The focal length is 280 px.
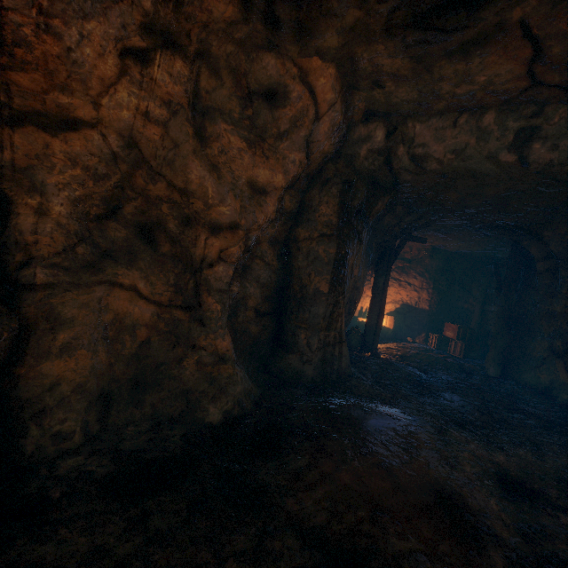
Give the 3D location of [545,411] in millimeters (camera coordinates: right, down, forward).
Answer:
(6155, 2999, 6688)

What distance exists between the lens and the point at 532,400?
7.54m

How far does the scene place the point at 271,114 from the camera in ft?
13.2

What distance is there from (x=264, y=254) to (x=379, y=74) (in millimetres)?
3416

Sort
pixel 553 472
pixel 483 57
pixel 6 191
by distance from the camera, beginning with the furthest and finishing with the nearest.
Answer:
pixel 553 472, pixel 483 57, pixel 6 191

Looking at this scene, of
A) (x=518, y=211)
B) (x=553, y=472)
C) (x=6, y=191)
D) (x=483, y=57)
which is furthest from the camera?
(x=518, y=211)

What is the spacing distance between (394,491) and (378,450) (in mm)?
623

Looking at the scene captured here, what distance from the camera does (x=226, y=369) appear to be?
410 cm

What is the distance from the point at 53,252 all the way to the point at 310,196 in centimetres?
429

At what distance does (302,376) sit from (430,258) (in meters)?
10.2

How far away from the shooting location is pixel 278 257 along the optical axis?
6.21m

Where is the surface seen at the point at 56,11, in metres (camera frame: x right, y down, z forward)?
(-1.77, -2.11, 2.21)

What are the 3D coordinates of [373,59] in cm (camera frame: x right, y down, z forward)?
(117, -296, 373)

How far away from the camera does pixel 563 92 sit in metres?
3.98

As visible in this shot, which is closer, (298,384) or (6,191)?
(6,191)

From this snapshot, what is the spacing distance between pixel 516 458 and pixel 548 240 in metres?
5.59

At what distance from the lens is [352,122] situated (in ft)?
17.4

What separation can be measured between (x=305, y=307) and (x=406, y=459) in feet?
10.0

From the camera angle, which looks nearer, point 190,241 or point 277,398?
point 190,241

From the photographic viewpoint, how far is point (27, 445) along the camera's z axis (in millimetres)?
2551

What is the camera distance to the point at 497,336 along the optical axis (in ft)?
31.1

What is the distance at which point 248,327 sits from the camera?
586cm

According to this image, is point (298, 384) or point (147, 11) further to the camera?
point (298, 384)
